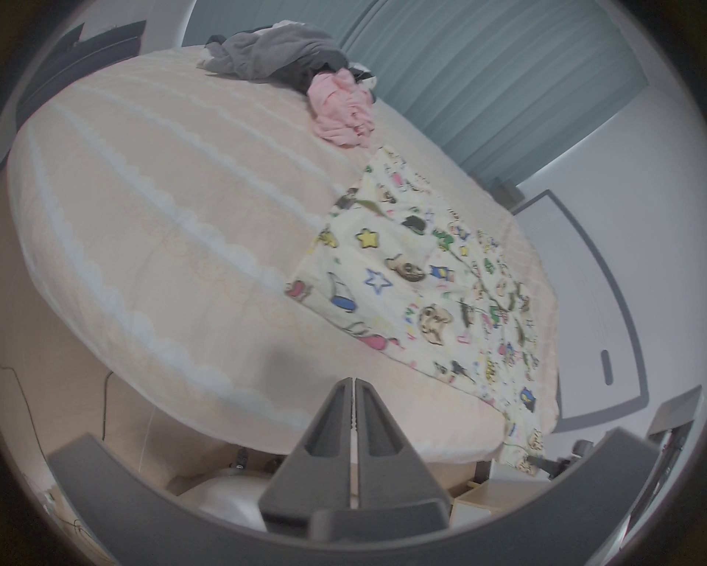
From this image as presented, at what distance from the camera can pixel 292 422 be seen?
0.344 feet

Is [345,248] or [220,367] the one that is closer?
[220,367]

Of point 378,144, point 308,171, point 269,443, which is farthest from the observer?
point 378,144

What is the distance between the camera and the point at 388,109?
78.2 centimetres

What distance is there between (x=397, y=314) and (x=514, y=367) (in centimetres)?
31.2

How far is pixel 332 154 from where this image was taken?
0.251 metres

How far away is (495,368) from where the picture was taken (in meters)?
0.236

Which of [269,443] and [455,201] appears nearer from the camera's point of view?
[269,443]

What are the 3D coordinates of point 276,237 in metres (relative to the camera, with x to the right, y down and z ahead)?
(-0.062, -0.037, 0.147)

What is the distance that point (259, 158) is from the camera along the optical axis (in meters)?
0.173

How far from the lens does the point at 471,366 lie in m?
0.203

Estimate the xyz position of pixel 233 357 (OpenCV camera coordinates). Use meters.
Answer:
(-0.073, 0.046, 0.100)

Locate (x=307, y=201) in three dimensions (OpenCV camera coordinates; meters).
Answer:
(-0.046, -0.084, 0.183)

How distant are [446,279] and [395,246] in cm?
10.4

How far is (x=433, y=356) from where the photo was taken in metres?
0.180

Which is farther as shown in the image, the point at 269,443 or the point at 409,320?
the point at 409,320

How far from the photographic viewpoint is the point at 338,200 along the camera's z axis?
0.205 metres

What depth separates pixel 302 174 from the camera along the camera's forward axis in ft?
0.650

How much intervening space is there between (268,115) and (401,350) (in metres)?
0.365

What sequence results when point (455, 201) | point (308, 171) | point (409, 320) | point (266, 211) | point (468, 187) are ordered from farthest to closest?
point (468, 187) > point (455, 201) > point (308, 171) > point (409, 320) > point (266, 211)

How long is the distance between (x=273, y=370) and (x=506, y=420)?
14.65 inches

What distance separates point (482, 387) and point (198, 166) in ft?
1.351

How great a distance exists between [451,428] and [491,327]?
0.702ft
